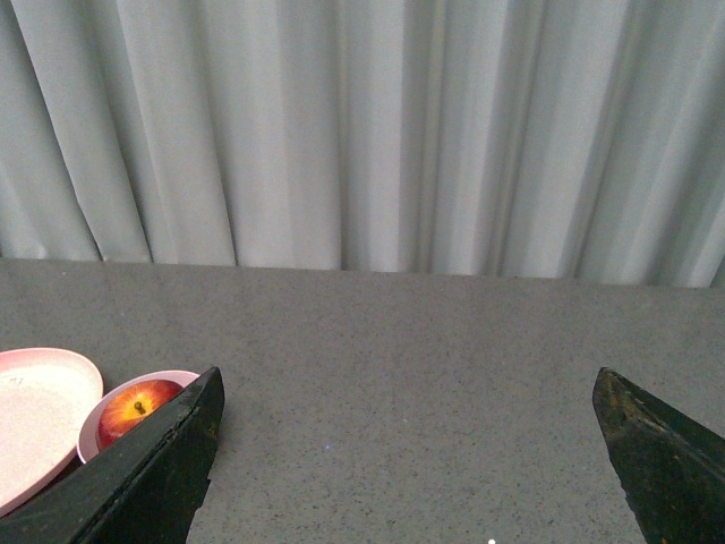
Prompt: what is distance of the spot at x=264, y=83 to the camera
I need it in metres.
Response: Roughly 0.597 m.

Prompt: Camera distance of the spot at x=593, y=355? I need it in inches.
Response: It's roughly 22.0 in from the lens.

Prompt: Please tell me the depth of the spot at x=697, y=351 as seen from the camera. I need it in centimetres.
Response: 56.6 cm or so.

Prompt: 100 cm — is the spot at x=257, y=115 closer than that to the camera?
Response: yep

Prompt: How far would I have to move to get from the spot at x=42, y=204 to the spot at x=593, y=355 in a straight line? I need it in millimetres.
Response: Somewhere around 837 mm.

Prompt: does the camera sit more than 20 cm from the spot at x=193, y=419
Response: nope

